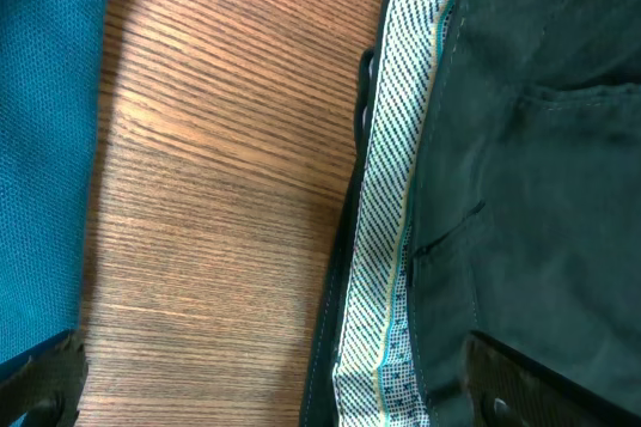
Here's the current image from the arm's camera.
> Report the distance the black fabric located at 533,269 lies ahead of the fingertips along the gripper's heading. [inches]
Around 3.3in
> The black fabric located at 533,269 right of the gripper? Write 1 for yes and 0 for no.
1
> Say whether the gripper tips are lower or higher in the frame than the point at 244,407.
Higher
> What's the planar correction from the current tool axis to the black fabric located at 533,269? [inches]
5.0in to the right / 1.4in down
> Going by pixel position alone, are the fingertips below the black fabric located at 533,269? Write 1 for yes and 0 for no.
1
